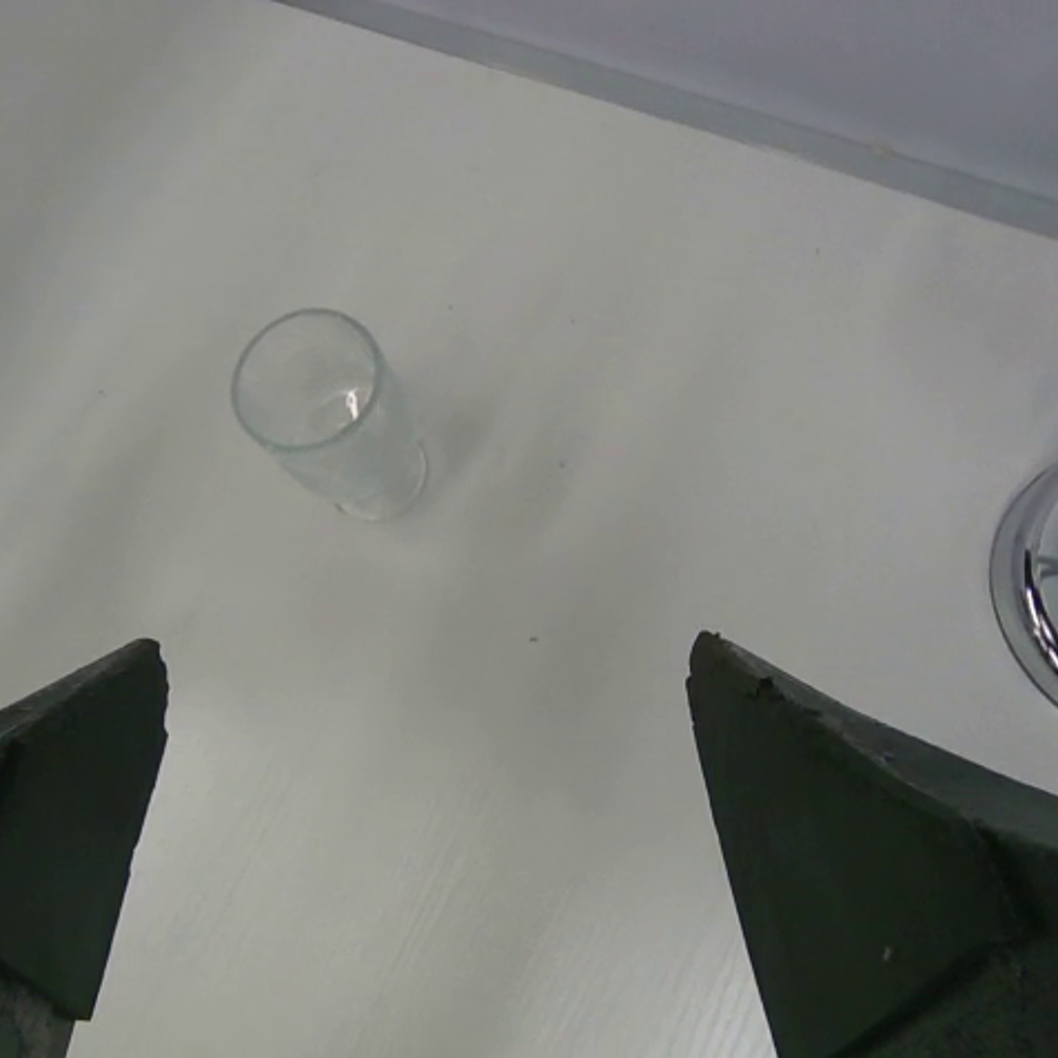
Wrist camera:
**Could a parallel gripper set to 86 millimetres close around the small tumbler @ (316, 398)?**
yes

